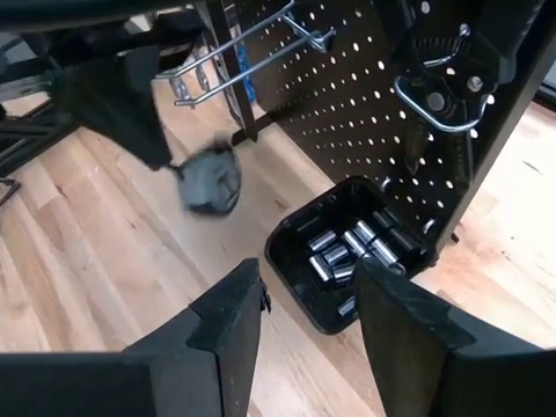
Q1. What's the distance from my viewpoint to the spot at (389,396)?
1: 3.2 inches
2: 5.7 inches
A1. 1: 3.2 inches

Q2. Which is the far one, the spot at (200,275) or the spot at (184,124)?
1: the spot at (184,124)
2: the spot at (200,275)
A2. 1: the spot at (184,124)

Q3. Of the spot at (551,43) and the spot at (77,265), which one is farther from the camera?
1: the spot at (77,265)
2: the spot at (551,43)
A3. 1: the spot at (77,265)

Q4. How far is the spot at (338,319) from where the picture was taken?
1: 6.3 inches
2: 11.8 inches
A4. 2: 11.8 inches

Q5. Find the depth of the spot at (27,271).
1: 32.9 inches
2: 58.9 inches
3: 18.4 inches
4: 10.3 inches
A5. 3: 18.4 inches

